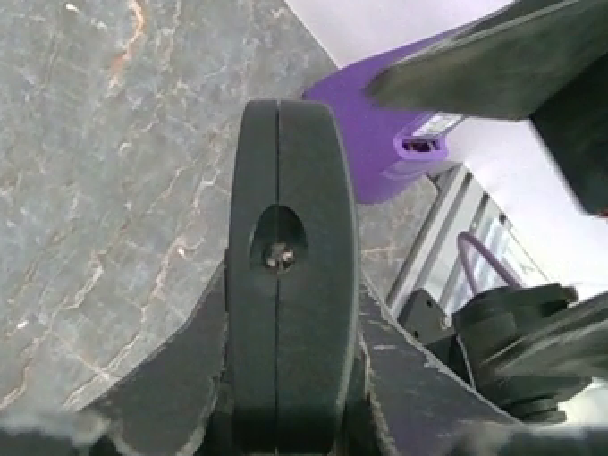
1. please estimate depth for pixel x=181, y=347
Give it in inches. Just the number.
4.0
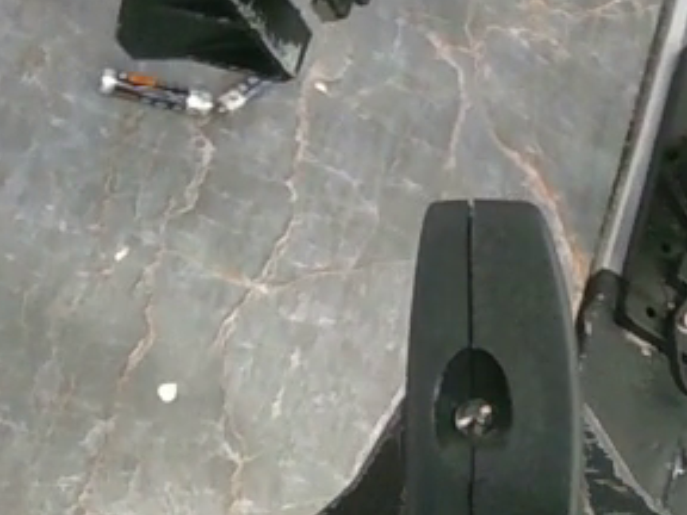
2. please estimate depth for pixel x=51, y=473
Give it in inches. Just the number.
14.1
